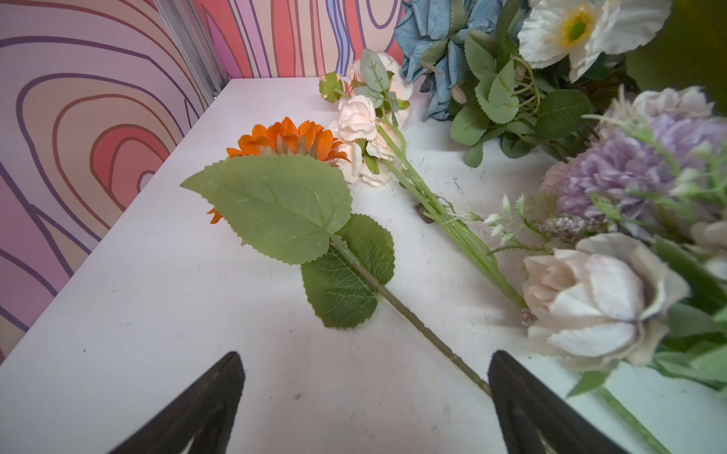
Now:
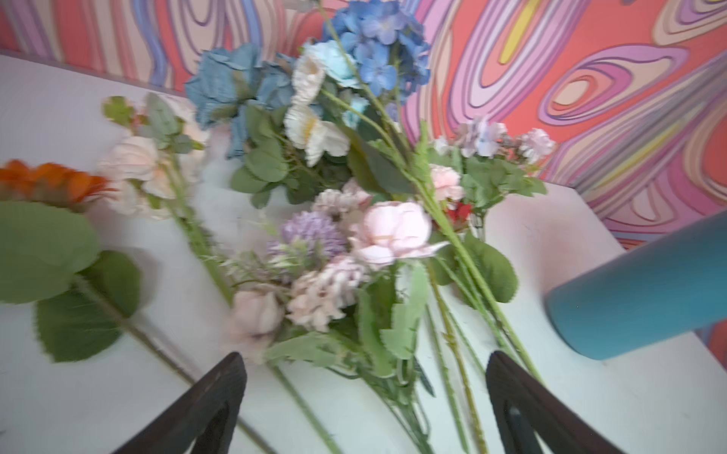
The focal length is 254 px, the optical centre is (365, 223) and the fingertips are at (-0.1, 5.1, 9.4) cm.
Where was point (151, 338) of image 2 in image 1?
[412, 312]
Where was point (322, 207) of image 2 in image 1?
[642, 121]
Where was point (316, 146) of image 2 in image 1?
[602, 39]
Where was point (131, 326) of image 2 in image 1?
[389, 295]
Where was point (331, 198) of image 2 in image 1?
[658, 102]
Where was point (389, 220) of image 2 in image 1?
out of view
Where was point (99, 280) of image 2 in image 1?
[350, 243]
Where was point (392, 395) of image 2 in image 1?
out of view
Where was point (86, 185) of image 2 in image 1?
[329, 146]
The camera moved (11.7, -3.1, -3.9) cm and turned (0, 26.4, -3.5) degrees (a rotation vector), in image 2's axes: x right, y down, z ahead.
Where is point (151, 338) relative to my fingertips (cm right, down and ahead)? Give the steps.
In image 1: (412, 312)
Lens distortion: small
Corrected for the turn = (412, 312) rotated by (0, -26.4, 3.5) degrees = (287, 314)
Shift in x = 287 - 151 = 136 px
Pixels from centre = 287 - 365 = -78 px
Depth = (focal length * move right - pixels from centre * move ahead) / shift = (254 * 11.7 - (-78) * (-3.9)) / 136 = (2971.8 - 304.2) / 136 = 2667.6 / 136 = 19.6 cm
Right of the camera ≈ -16.6 cm
Down from the camera ≈ 8.4 cm
From the fingertips = (right, down, depth) - fingertips = (-16.6, 8.4, 19.6) - (-0.1, 5.1, 9.4) = (-16.5, 3.3, 10.2) cm
Between the fingers? no
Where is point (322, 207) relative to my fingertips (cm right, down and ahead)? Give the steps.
In image 1: (642, 121)
Lens distortion: small
Corrected for the turn = (642, 121) rotated by (0, -26.4, 3.5) degrees = (467, 159)
Shift in x = 467 - 322 = 145 px
Pixels from centre = 467 - 365 = 102 px
Depth = (focal length * move right - pixels from centre * move ahead) / shift = (254 * 11.7 - 102 * (-3.9)) / 145 = (2971.8 - (-397.8)) / 145 = 3369.6 / 145 = 23.2 cm
Right of the camera ≈ -4.0 cm
Down from the camera ≈ -1.3 cm
From the fingertips = (right, down, depth) - fingertips = (-4.0, -1.3, 23.2) - (-0.1, 5.1, 9.4) = (-3.9, -6.4, 13.8) cm
Between the fingers? no
